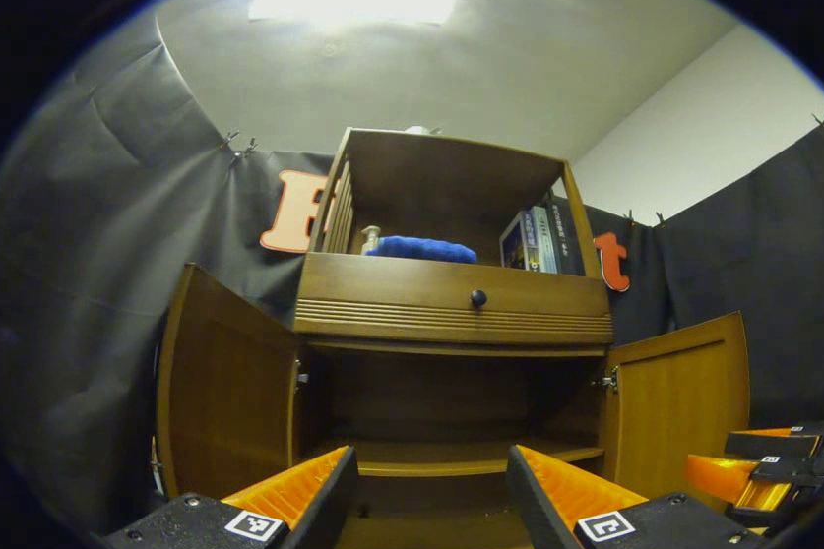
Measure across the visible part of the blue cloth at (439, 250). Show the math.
Real size: about 16.7 cm
Opposite edges: (378, 245), (475, 253)
Apparent size = sqrt((475 - 378)^2 + (253 - 245)^2) = 97 px
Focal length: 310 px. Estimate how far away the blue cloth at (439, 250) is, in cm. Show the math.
Distance = focal length * real size / apparent size = 310 * 16.7 / 97 = 53.4 cm
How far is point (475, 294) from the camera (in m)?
0.46
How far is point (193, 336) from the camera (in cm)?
17.3
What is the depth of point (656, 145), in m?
0.99
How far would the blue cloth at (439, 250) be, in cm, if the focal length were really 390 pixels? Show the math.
Distance = focal length * real size / apparent size = 390 * 16.7 / 97 = 67.1 cm
